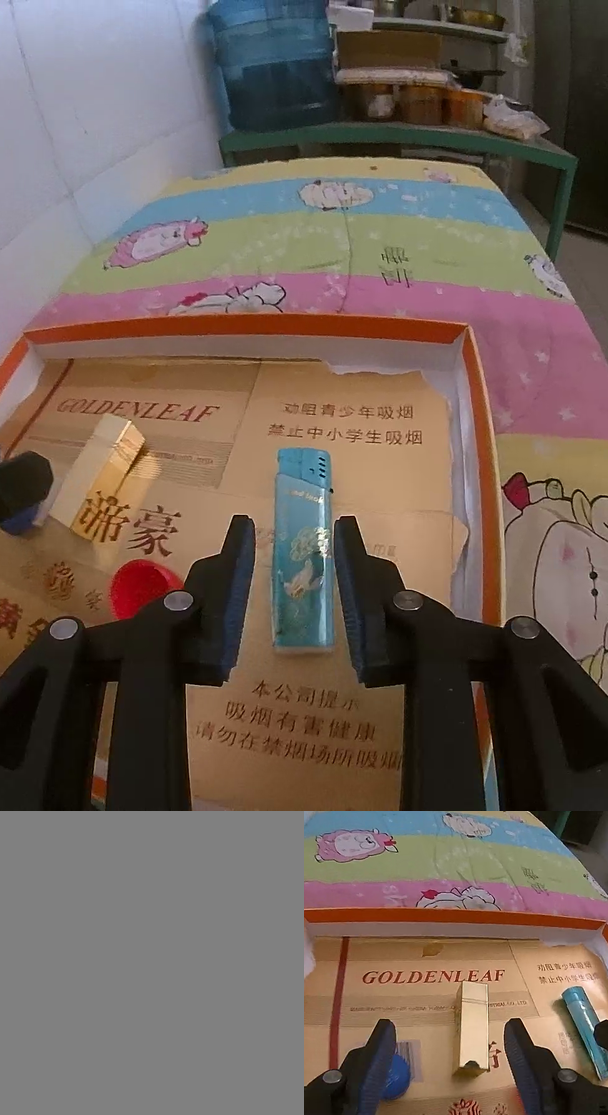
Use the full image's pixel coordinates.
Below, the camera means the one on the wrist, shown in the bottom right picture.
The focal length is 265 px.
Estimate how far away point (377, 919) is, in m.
0.208
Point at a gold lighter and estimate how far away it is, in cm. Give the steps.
Location: (473, 1028)
Edge pixels: (457, 1028), (489, 1029)
Size in pixels = √((489 - 457)² + (1029 - 1028)²) = 32 px
Actual size ≈ 2.0 cm
Distance = focal length · actual size / size in pixels = 265 · 2.0 / 32 = 16.6 cm
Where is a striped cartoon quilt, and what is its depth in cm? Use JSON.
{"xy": [437, 858], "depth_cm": 33.2}
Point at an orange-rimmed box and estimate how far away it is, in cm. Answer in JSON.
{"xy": [451, 915], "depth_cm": 21.8}
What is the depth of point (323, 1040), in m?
0.152
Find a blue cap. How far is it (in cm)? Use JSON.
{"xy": [396, 1080], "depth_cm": 13.5}
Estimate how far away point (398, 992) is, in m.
0.191
